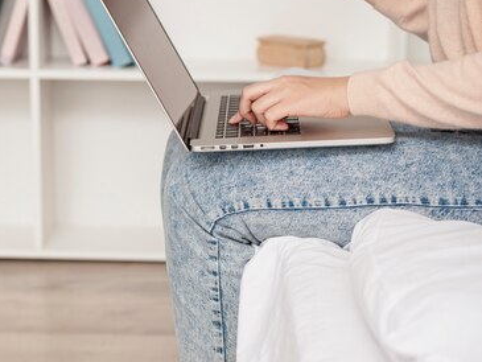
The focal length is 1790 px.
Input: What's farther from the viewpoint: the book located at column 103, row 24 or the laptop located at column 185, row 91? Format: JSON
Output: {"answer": "book"}
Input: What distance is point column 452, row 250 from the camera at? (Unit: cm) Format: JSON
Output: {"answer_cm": 161}
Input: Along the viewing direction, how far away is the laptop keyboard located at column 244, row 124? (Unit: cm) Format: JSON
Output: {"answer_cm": 203}
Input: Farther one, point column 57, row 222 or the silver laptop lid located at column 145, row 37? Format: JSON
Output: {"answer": "point column 57, row 222"}
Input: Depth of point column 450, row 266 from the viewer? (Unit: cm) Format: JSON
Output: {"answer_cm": 157}
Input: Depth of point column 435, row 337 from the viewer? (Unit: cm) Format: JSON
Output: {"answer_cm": 148}
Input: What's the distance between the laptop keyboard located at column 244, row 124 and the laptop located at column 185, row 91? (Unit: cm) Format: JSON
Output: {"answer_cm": 20}
